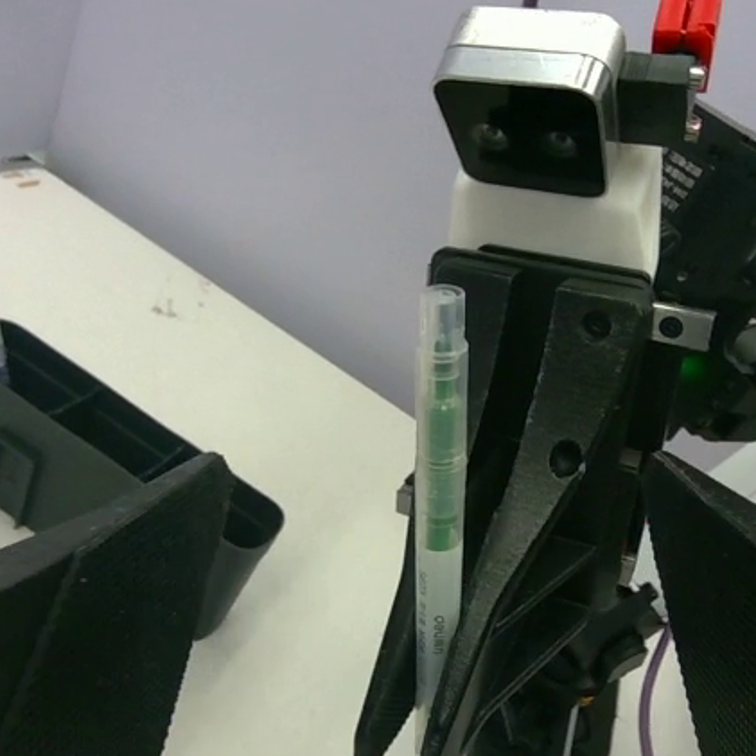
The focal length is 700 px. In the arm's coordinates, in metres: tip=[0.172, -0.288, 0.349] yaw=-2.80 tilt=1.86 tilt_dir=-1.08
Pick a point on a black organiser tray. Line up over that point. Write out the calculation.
Black organiser tray: at (47, 444)
Where the gripper would land: (428, 501)
Gap right in the image ~ -0.149 m
Gap up in the image ~ 0.241 m
Image right, in the arm's axes = (cos(yaw), sin(yaw)) = (cos(-2.80), sin(-2.80)) = (-0.942, -0.335)
Image up, in the arm's axes = (-sin(yaw), cos(yaw)) = (0.335, -0.942)
Move = gap right * image right + gap up * image up = -0.149 * (-0.942, -0.335) + 0.241 * (0.335, -0.942) = (0.221, -0.177) m
Goal = tip + move = (0.172, -0.288) + (0.221, -0.177) = (0.393, -0.465) m
Length of the move = sqrt(0.221**2 + (-0.177)**2) = 0.283 m
Lined up before moving (within 0.02 m)? 0.283 >= 0.02, so no
